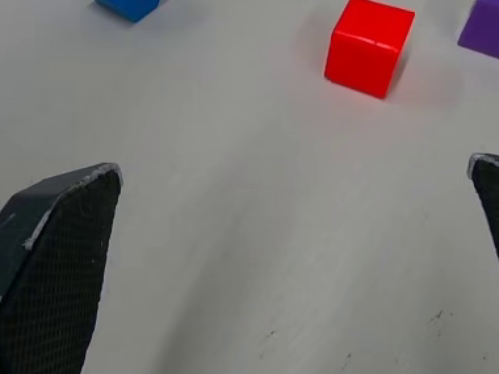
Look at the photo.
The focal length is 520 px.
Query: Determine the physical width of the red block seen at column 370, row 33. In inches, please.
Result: Close to 1.1 inches.
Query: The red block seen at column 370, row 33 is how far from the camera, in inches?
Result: I'd estimate 8.2 inches.
